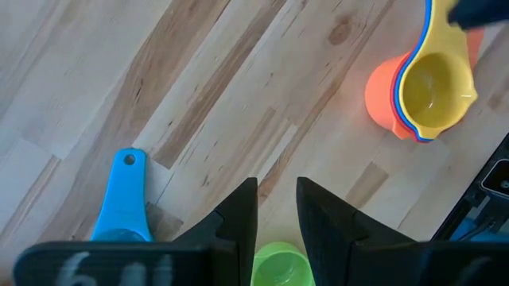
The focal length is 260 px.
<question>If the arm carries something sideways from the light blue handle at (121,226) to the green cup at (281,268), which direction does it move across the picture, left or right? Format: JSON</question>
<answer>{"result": "right"}</answer>
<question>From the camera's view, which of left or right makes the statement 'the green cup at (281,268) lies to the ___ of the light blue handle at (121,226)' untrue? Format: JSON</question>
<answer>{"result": "left"}</answer>
